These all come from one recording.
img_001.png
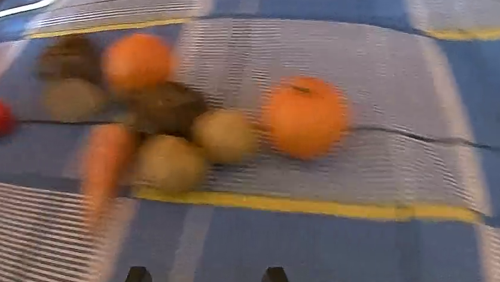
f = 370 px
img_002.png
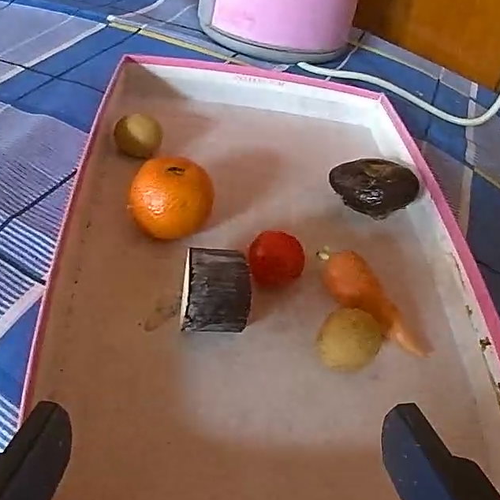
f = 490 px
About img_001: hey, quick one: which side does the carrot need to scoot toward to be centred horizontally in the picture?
right
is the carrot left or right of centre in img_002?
right
